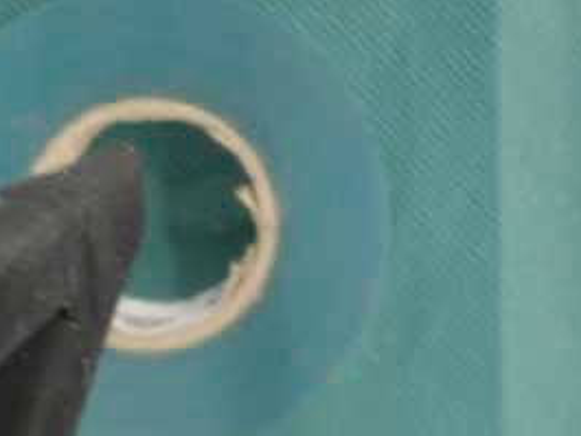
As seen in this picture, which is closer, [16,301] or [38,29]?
[16,301]

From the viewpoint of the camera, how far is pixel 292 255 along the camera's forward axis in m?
0.213

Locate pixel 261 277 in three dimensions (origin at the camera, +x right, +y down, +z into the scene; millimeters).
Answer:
(-4, 9, 212)

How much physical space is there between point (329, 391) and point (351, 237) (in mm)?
33

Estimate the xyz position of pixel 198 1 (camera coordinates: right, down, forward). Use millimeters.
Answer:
(-14, -33, 212)

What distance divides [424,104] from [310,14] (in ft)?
0.078

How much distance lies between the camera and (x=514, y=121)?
22.7 centimetres

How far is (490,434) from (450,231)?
35mm

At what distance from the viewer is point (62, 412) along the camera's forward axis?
0.481ft

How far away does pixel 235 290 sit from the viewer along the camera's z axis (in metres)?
0.215

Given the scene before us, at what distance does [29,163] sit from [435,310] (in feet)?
0.230

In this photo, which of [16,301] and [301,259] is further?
[301,259]

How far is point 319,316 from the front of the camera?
0.697 ft

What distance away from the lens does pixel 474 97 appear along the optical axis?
0.226 metres

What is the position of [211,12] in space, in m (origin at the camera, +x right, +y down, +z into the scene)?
(-0.012, -0.031, 0.212)

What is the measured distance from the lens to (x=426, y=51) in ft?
0.739

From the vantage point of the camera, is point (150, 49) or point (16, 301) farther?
point (150, 49)

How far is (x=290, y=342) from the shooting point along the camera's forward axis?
0.700 ft

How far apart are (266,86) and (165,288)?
39 mm

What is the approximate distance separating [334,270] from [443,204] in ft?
0.089

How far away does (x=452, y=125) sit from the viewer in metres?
0.227
